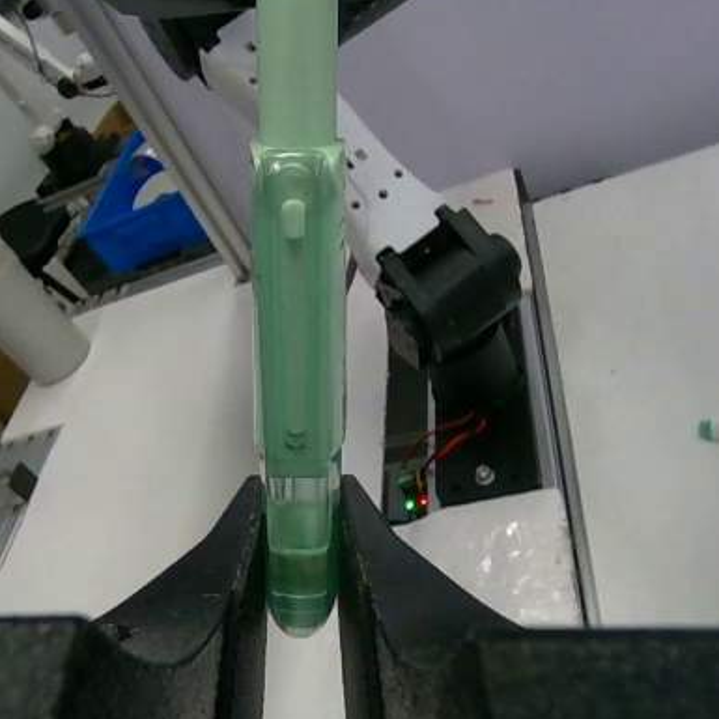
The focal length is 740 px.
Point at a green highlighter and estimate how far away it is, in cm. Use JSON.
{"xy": [299, 247], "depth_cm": 10.0}
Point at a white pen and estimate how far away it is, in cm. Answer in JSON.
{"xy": [718, 430], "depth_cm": 44.3}
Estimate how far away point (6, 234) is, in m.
1.89
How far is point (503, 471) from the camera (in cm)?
49.3
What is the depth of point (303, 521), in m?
0.12
